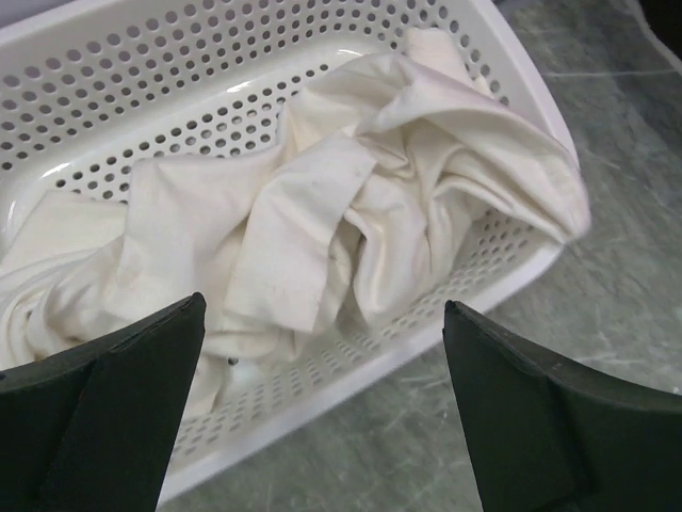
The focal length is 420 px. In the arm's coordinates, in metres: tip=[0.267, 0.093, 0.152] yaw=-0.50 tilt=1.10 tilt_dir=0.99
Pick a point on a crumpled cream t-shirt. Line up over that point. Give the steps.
Crumpled cream t-shirt: pixel (320, 214)
Going straight down, the gripper lands at: (309, 319)
Offset right in the image ~ 0.003 m
Offset up in the image ~ 0.052 m
Image right, in the arm's axes = (cos(yaw), sin(yaw)) = (cos(-0.50), sin(-0.50)) = (0.878, -0.479)
Image up, in the arm's axes = (-sin(yaw), cos(yaw)) = (0.479, 0.878)
Move = offset right * image right + offset up * image up = 0.003 * (0.878, -0.479) + 0.052 * (0.479, 0.878) = (0.028, 0.044) m
New position = tip + move = (0.267, 0.093) + (0.028, 0.044) = (0.295, 0.137) m
Distance to move = sqrt(0.028**2 + 0.044**2) = 0.052 m
Lined up before moving (within 0.02 m)? 0.052 >= 0.02, so no
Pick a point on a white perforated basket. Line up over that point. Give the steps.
White perforated basket: pixel (128, 63)
Going straight down, the gripper lands at: (309, 319)
Offset right in the image ~ -0.112 m
Offset up in the image ~ 0.153 m
Image right, in the arm's axes = (cos(yaw), sin(yaw)) = (cos(-0.50), sin(-0.50)) = (0.878, -0.479)
Image up, in the arm's axes = (-sin(yaw), cos(yaw)) = (0.479, 0.878)
Move = offset right * image right + offset up * image up = -0.112 * (0.878, -0.479) + 0.153 * (0.479, 0.878) = (-0.025, 0.188) m
New position = tip + move = (0.267, 0.093) + (-0.025, 0.188) = (0.242, 0.281) m
Distance to move = sqrt((-0.025)**2 + 0.188**2) = 0.190 m
Lined up before moving (within 0.02 m)? 0.190 >= 0.02, so no
